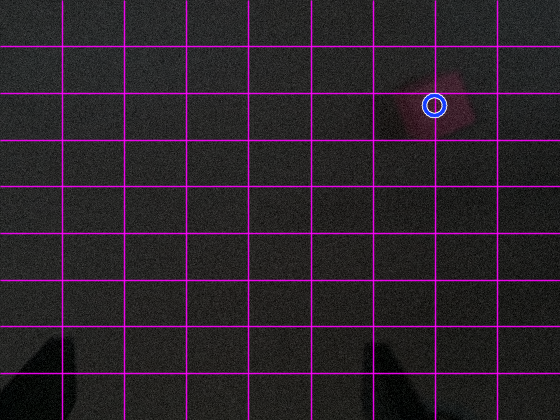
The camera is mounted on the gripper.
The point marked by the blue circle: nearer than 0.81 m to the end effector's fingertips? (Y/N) Y.
